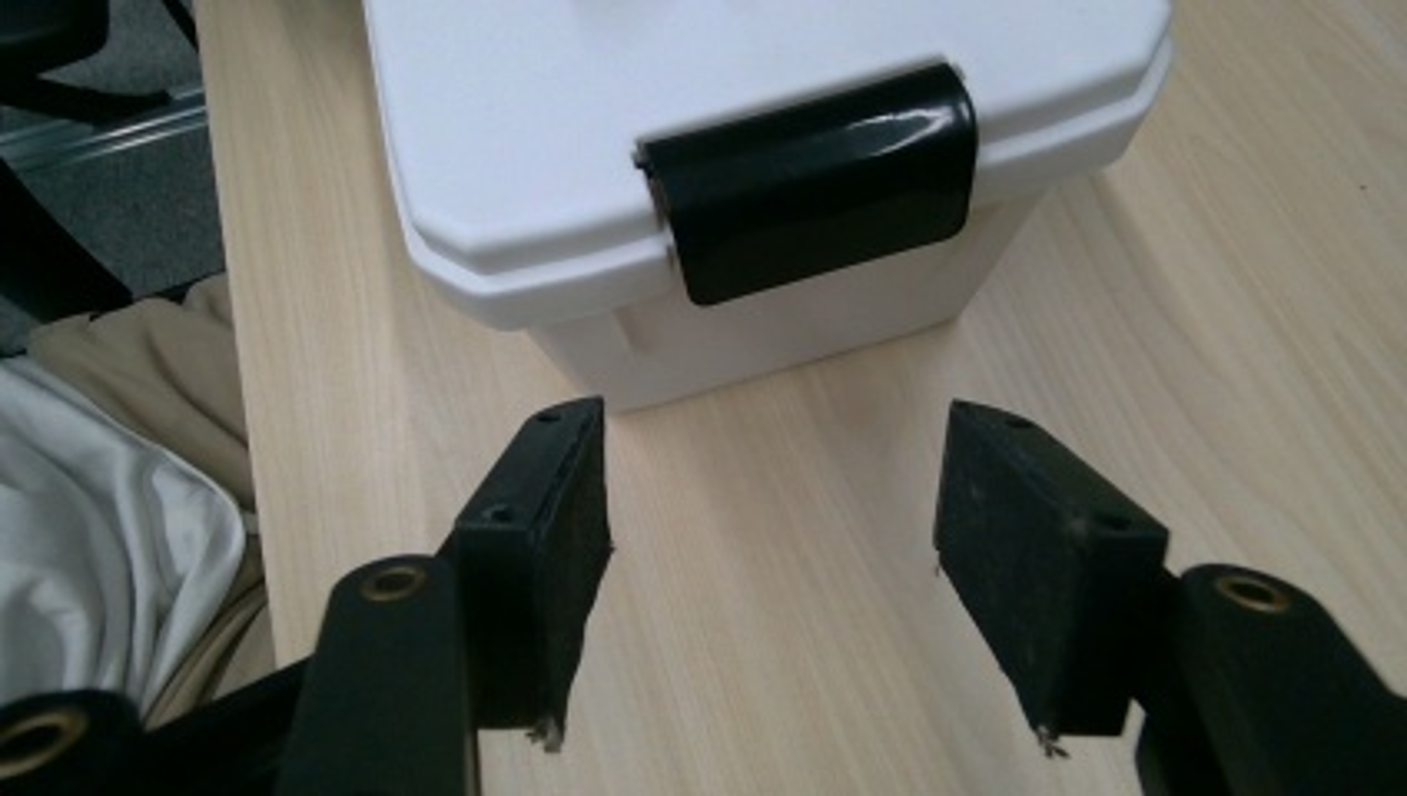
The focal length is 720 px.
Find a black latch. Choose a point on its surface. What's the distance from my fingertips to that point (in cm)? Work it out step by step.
Where the fingertips would meet: pixel (759, 439), depth: about 11.2 cm
Black latch: pixel (808, 190), depth: about 15.3 cm
Ahead = object depth - fingertip depth = 15.3 - 11.2 = 4.1 cm
Right of the fingertips: about 1.4 cm
Down from the fingertips: about -5.1 cm
Total distance = sqrt(ahead^2 + right^2 + down^2) = sqrt(4.1^2 + 1.4^2 + (-5.1)^2) = 6.7 cm
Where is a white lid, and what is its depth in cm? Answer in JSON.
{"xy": [529, 87], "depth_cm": 16.2}
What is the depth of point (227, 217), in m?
0.34
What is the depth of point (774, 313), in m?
0.23
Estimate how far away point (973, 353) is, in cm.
28.7
